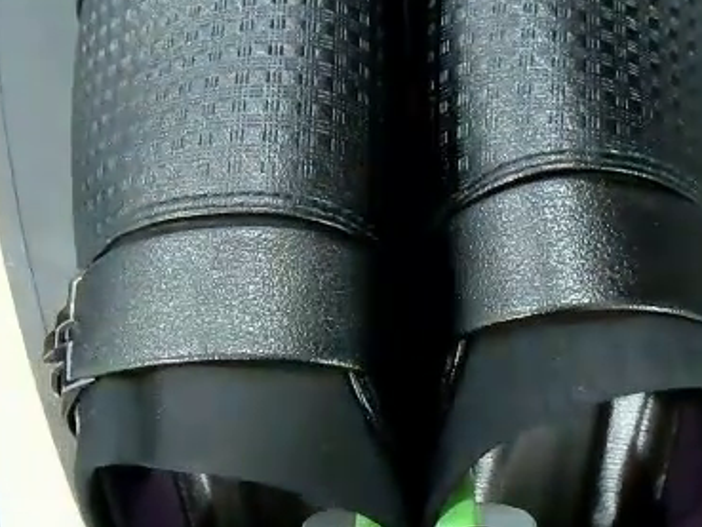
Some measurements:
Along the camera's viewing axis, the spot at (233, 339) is 11.0 cm out.
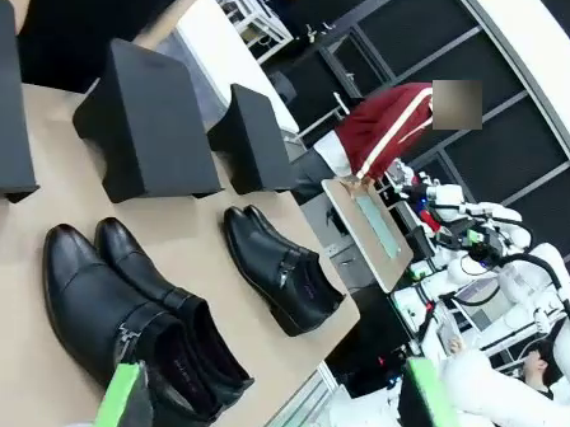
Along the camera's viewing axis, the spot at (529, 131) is 367.7 cm out.
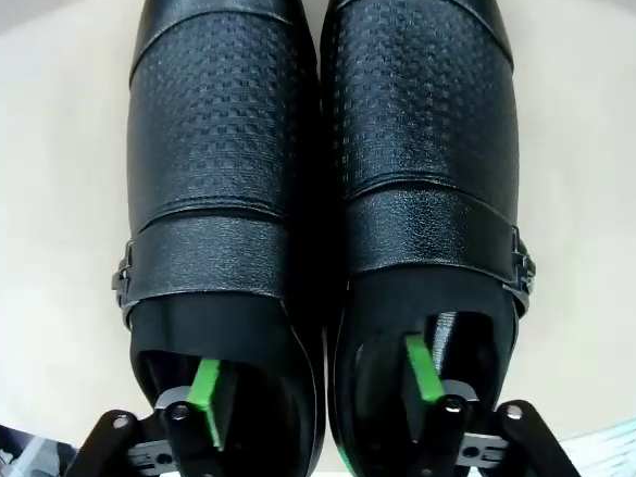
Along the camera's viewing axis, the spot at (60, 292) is 20.9 cm out.
